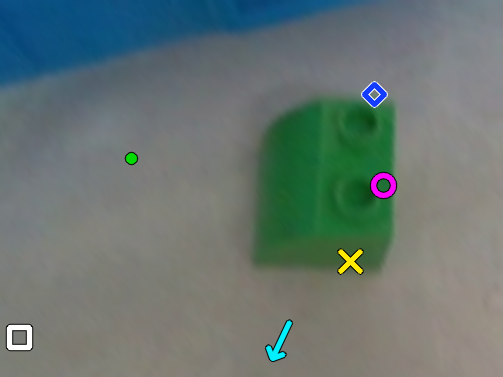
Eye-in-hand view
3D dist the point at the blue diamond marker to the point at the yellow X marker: 49 millimeters
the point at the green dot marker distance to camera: 180 millimeters
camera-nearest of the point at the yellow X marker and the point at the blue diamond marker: the point at the yellow X marker
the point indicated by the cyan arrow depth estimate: 159 millimeters
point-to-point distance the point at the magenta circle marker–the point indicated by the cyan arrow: 50 millimeters
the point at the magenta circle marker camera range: 143 millimeters
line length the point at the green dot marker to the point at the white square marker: 51 millimeters
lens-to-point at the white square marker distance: 167 millimeters
